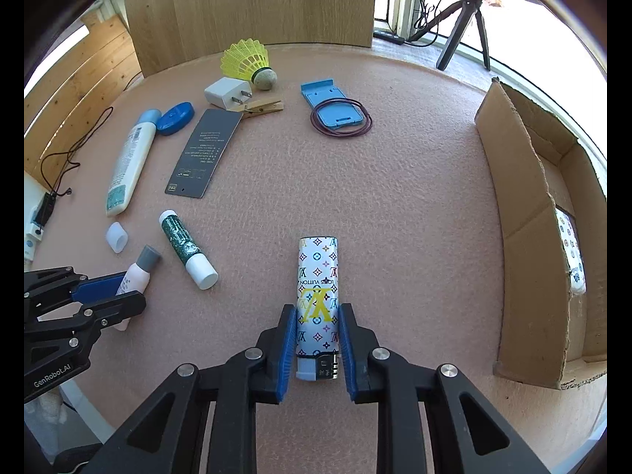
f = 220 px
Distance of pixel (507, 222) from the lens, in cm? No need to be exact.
12 cm
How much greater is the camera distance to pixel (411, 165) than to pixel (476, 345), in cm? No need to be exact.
4 cm
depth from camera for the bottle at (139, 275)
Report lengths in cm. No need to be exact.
13 cm
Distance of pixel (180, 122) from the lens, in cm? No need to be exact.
18 cm
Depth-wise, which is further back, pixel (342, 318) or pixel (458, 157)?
pixel (458, 157)
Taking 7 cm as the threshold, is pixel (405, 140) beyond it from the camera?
yes
